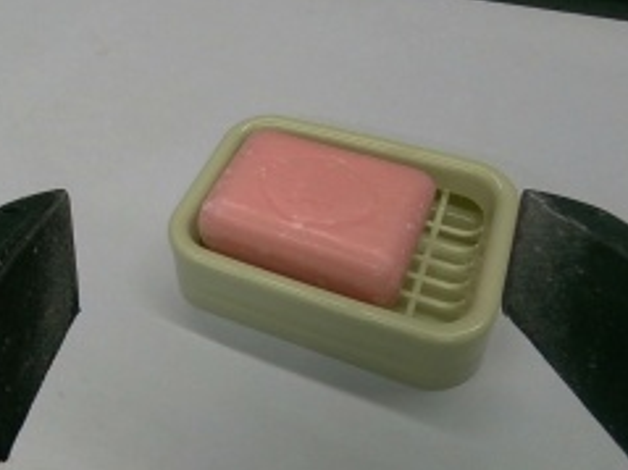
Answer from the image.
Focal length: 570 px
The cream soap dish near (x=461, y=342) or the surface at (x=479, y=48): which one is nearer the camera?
the cream soap dish near (x=461, y=342)
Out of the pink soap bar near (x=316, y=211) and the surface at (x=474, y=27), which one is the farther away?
the surface at (x=474, y=27)
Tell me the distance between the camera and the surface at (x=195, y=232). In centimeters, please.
21.9 cm
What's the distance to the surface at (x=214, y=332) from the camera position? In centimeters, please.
22.5 cm
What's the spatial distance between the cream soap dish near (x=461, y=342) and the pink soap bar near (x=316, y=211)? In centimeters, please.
6.4 cm
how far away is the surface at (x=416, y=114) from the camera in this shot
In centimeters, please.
29.9 cm
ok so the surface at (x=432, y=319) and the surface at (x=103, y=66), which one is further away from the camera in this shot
the surface at (x=103, y=66)
